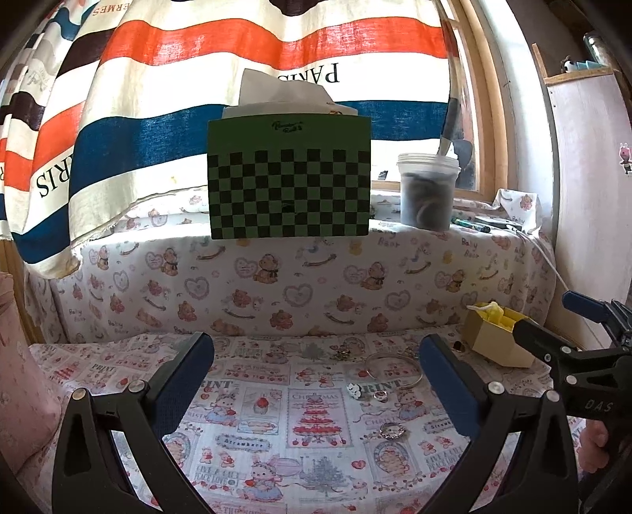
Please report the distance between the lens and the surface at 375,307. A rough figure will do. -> 31 centimetres
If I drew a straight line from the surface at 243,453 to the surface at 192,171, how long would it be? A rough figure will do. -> 29 centimetres
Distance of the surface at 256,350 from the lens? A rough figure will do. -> 28 centimetres
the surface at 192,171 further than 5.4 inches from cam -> yes
